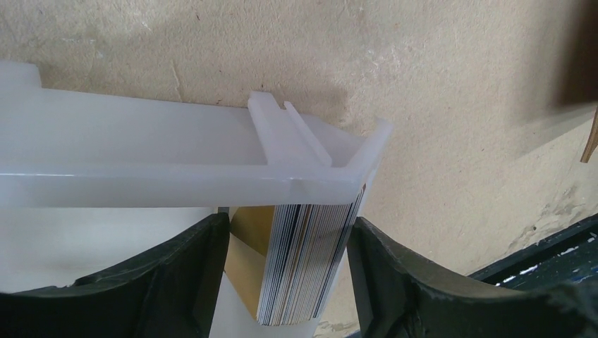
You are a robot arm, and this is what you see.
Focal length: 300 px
Can you tell if pixel (436, 174) is closer to the camera than pixel (484, 23)?
(A) No (B) Yes
Answer: (A) No
Give an estimate of the distance between pixel (436, 174) and pixel (93, 82).
(A) 367 mm (B) 198 mm
Answer: (B) 198 mm
Of the two, pixel (370, 70) and pixel (413, 170), which one is farther back?
(A) pixel (370, 70) (B) pixel (413, 170)
Answer: (B) pixel (413, 170)
Which one's nearer, pixel (8, 201) or pixel (225, 17)?
(A) pixel (225, 17) (B) pixel (8, 201)
Answer: (B) pixel (8, 201)
pixel (93, 82) further than 200 mm from cam
(A) Yes (B) No
Answer: (B) No
